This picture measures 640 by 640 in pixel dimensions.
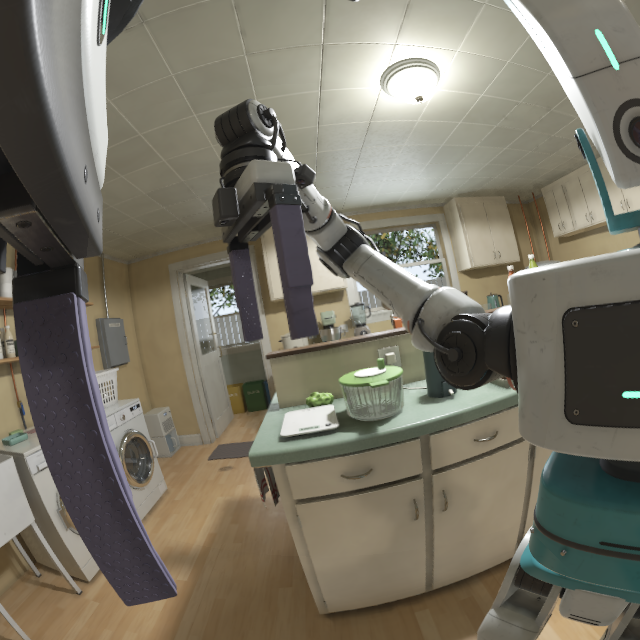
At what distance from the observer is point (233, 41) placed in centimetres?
74.0

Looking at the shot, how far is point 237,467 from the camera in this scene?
2.478 m

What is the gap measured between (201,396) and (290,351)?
251.9 centimetres

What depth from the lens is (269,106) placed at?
47.55 inches

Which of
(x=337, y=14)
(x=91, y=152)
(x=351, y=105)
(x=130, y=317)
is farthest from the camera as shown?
(x=130, y=317)

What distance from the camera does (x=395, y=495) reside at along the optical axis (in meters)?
0.798

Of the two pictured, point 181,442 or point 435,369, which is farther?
point 181,442

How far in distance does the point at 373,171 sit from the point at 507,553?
258.7cm

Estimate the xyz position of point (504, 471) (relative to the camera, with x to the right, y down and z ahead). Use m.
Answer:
(0.635, 0.522, 0.811)

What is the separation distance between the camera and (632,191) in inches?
55.57

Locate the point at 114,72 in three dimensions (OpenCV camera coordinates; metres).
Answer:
(-0.782, -0.942, 0.674)

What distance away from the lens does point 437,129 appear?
158.2 centimetres

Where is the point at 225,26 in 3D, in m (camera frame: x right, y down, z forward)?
(-0.330, -1.024, 0.656)

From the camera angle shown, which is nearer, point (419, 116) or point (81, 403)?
point (81, 403)

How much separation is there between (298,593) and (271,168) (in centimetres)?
158.7

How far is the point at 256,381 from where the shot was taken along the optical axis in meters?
4.527

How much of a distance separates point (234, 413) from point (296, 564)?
328.5cm

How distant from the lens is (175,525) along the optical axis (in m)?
1.572

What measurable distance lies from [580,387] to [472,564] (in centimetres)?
120.4

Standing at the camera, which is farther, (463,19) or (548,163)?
(548,163)

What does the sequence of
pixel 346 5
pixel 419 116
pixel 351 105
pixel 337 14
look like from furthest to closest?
pixel 419 116 → pixel 351 105 → pixel 337 14 → pixel 346 5

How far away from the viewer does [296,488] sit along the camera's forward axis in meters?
0.787

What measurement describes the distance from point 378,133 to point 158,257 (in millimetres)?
2735
